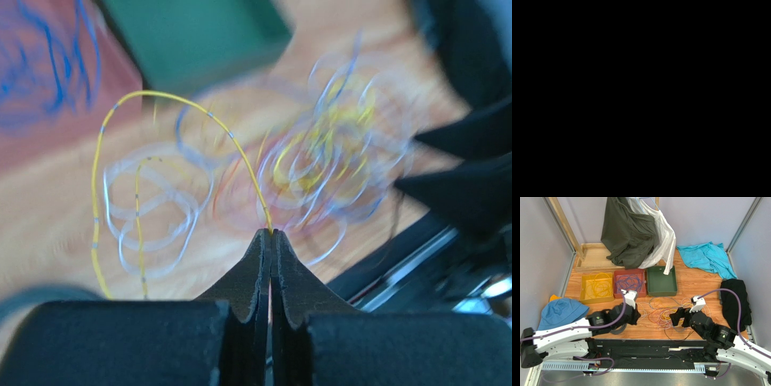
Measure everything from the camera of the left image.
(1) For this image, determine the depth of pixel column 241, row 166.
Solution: Looks like 41.3 centimeters.
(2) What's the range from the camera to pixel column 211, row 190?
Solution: Its depth is about 39.5 centimeters.
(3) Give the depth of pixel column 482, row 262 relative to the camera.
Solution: 43.8 centimeters from the camera.
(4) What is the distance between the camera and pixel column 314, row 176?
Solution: Roughly 44.0 centimeters.
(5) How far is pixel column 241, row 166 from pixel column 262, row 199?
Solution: ~4.7 centimeters
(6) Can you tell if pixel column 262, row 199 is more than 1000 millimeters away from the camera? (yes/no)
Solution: no
